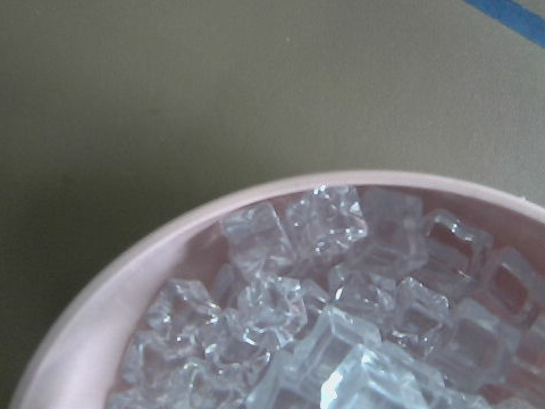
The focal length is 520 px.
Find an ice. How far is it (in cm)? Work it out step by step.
Location: (261, 251)
Endpoints: (229, 255), (284, 231)
Apparent span = √((284 - 229)² + (255 - 231)²) = 60 px
Real span ≈ 2.1 cm
Depth = focal length × real span / apparent span = 520 × 2.1 / 60 = 18.2 cm
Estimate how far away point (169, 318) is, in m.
0.188
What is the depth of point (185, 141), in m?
0.228
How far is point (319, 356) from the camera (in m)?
0.177
